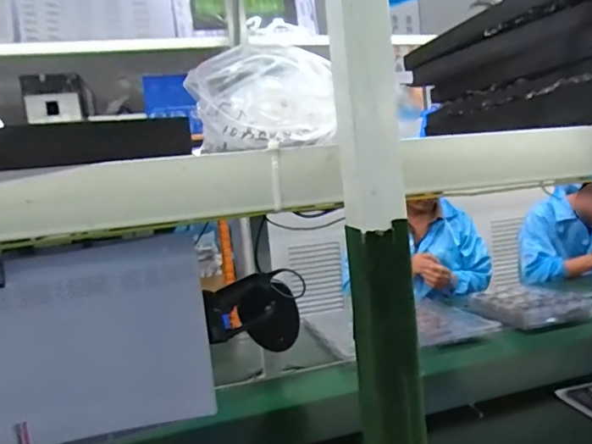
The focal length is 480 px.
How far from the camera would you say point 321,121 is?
0.49m

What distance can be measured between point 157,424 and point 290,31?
0.86m

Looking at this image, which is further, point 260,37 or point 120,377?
point 260,37

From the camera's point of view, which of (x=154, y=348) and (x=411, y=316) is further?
(x=154, y=348)

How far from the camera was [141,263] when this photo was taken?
2.243 feet

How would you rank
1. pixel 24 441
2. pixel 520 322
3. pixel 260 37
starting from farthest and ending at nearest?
1. pixel 520 322
2. pixel 260 37
3. pixel 24 441

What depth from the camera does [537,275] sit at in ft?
5.54

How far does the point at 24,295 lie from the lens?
0.61 meters

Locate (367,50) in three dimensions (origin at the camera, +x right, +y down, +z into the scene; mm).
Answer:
(56, -132, 364)

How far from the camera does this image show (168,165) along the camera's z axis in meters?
0.37

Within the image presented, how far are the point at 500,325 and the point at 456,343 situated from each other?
0.537 ft

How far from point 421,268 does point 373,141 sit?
133.5 centimetres

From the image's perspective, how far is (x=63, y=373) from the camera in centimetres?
62.1

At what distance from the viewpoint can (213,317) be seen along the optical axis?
2.730ft

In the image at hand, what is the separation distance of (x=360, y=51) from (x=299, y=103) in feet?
0.46

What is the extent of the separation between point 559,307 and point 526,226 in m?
0.66

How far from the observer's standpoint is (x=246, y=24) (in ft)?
3.38

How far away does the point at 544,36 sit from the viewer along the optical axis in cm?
59.7

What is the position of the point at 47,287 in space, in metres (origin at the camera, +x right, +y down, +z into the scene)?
(-0.321, 0.085, 0.639)

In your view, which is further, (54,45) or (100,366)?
(54,45)

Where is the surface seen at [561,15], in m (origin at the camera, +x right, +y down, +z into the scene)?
(0.324, -0.251, 0.560)

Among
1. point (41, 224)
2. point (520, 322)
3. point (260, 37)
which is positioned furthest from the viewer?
point (520, 322)
